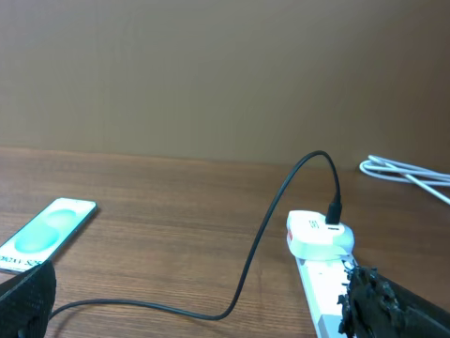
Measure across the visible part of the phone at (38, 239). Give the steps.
True span ~ 14.2 cm
Edges: (3, 270), (85, 200)
Span in the image = sqrt((85 - 3)**2 + (270 - 200)**2) = 108 px
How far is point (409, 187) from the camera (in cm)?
56.6
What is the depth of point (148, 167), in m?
0.586
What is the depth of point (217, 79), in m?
0.565
